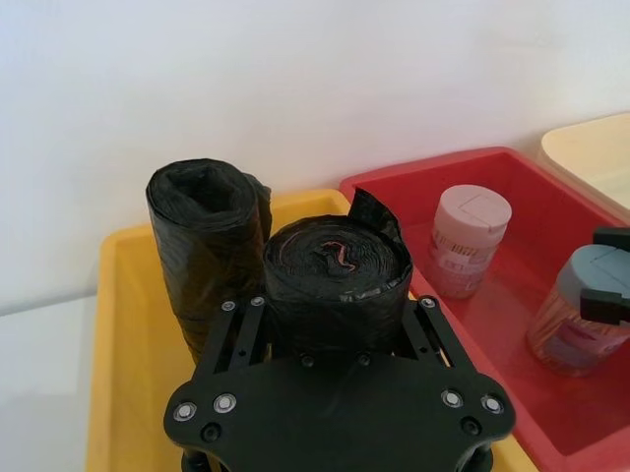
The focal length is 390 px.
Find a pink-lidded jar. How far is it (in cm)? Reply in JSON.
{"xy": [473, 215], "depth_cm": 28.3}
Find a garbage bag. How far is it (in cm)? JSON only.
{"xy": [338, 270], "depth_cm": 12.9}
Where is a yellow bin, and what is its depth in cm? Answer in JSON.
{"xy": [143, 363], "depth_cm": 25.9}
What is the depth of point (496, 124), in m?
0.36
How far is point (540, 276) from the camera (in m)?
0.36
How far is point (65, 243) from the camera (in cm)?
28.0
